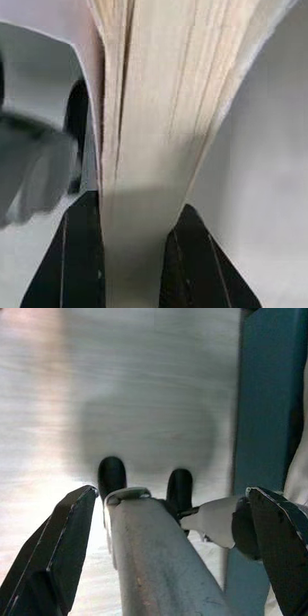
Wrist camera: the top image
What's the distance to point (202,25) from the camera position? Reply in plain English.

It's about 7.2cm away.

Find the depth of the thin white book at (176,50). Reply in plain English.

That's 7.2cm.

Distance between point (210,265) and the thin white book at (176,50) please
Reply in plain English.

Somewhere around 3.6cm.

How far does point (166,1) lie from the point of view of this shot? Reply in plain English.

Close to 6.9cm.

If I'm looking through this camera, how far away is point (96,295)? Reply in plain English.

Roughly 7.1cm.

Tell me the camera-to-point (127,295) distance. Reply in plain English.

It's about 9.0cm away.

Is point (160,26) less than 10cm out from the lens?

yes

